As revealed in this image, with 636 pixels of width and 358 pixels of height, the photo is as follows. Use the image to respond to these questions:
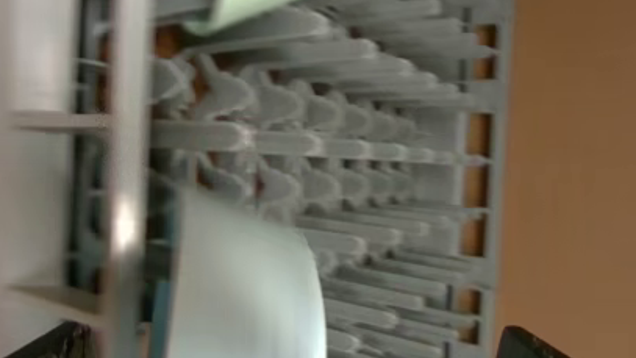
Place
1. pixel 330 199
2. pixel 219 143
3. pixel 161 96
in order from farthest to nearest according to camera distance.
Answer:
pixel 330 199 > pixel 161 96 > pixel 219 143

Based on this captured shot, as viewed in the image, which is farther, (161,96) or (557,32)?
(557,32)

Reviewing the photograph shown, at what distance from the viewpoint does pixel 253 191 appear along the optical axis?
1.036 ft

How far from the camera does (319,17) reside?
222mm

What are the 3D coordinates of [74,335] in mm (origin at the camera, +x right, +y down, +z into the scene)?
(-42, 27, 85)

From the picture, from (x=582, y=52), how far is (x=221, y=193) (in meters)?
0.409

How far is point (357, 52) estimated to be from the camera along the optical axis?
290mm

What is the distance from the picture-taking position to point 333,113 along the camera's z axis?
373 mm

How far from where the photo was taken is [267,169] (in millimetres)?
325

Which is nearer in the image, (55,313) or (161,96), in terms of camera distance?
(55,313)

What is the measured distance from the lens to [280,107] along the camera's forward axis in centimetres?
31.5

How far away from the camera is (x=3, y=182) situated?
0.147 metres

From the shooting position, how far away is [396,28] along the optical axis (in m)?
0.430

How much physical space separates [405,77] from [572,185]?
0.806ft

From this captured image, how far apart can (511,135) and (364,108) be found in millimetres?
197

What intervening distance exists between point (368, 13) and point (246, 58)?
14.8cm

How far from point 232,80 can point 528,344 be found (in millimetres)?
222

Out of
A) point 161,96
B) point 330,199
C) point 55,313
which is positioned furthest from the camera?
point 330,199

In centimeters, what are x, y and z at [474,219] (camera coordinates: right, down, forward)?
(16.6, 4.3, 55.2)

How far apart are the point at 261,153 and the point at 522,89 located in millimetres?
338

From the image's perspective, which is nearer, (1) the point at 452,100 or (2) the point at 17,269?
(2) the point at 17,269

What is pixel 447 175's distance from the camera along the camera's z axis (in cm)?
55.2

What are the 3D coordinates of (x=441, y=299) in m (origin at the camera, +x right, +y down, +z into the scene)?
(0.134, 0.131, 0.565)
